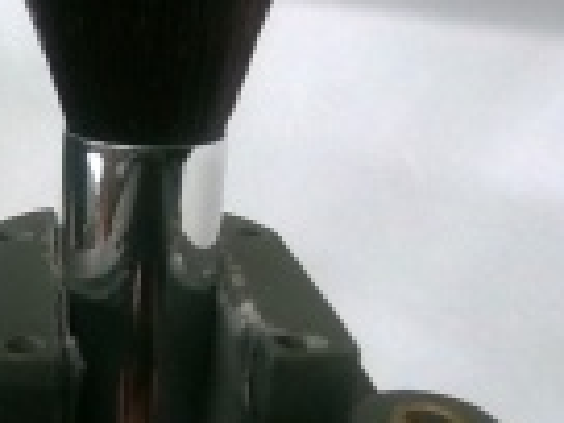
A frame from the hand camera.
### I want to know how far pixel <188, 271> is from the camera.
3.5in

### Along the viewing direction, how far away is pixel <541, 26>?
8.1in

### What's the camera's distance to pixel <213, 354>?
3.6in

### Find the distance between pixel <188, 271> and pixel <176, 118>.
0.6in

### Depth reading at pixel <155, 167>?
3.3in

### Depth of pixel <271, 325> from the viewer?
3.3in

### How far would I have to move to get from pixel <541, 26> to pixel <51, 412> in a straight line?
6.2in

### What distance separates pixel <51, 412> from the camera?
3.0in

